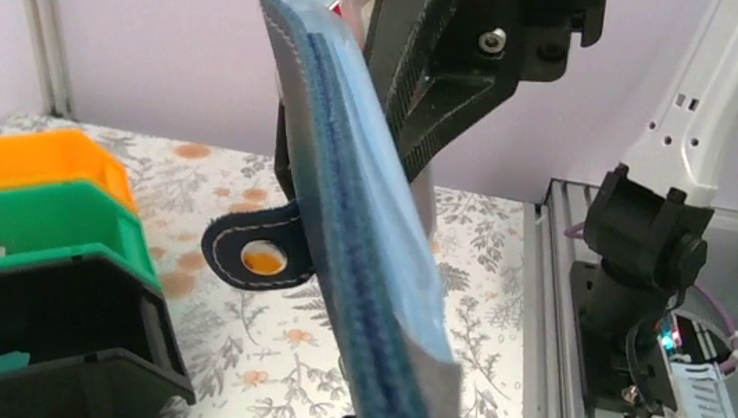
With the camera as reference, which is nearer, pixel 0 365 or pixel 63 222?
pixel 0 365

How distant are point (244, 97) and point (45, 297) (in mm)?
469

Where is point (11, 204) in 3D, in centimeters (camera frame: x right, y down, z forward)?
(-29.7, -0.3, 50.9)

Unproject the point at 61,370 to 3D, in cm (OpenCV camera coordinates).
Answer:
(-17.4, 9.1, 34.1)

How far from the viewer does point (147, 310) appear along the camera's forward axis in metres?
0.448

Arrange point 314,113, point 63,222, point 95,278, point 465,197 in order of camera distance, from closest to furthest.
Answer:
point 314,113, point 95,278, point 63,222, point 465,197

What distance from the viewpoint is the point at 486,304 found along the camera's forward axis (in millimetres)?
560

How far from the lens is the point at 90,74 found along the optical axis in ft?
2.905

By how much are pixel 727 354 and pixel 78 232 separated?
0.584 metres

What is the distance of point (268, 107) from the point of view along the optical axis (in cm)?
84.5

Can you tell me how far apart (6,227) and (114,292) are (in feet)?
0.451

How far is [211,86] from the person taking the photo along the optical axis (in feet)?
2.785

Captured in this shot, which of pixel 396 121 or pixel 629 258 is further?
pixel 629 258

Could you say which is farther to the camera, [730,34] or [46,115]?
[46,115]

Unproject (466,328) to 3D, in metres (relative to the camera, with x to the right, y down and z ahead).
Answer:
(0.087, 0.106, 0.525)

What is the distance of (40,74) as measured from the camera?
2.892 ft

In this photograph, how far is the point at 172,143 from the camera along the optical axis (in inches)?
31.81

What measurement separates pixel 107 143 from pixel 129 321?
15.73 inches

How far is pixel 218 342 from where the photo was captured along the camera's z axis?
0.486 metres

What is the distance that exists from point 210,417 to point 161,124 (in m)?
0.579

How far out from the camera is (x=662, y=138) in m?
0.435

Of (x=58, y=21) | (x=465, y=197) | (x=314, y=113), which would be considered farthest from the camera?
(x=58, y=21)

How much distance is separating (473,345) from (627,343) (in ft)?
0.419
